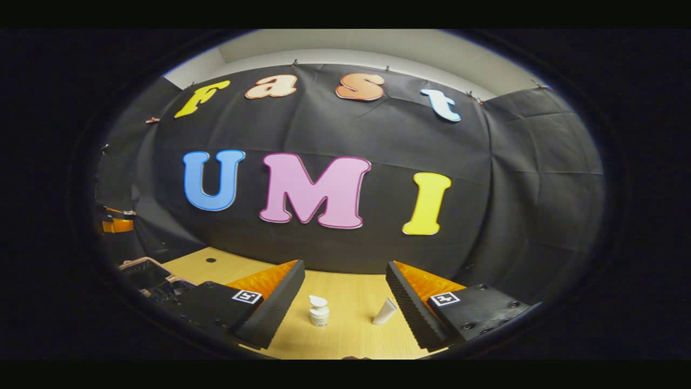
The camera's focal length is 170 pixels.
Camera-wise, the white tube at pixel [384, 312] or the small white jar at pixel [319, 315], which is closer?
the small white jar
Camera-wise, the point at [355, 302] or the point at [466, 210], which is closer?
the point at [355, 302]
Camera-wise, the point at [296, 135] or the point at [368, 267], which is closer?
the point at [296, 135]
